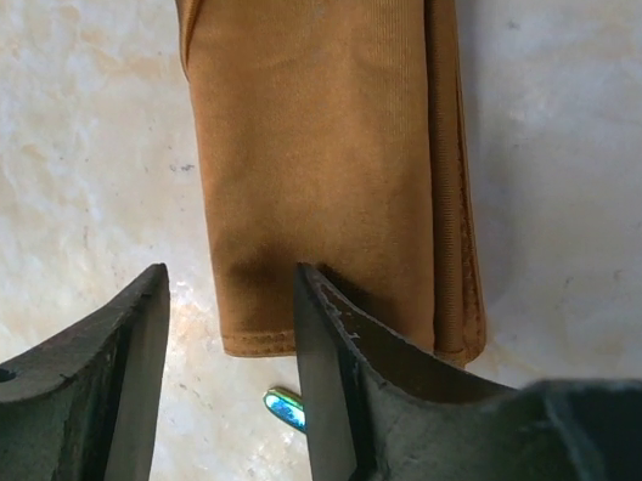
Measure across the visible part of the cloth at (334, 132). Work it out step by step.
Real size ≈ 7.6 cm
Endpoints: (198, 145), (462, 121)
Apparent size = √((462 - 198)² + (145 - 121)²) = 265 px
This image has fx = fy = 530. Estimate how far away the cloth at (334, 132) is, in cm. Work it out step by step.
Depth = focal length · real size / apparent size = 530 · 7.6 / 265 = 15.2 cm
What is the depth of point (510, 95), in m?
0.126
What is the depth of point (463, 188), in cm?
13.2
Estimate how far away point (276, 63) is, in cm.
14.8
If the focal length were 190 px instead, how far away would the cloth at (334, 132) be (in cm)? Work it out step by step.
Depth = focal length · real size / apparent size = 190 · 7.6 / 265 = 5.4 cm
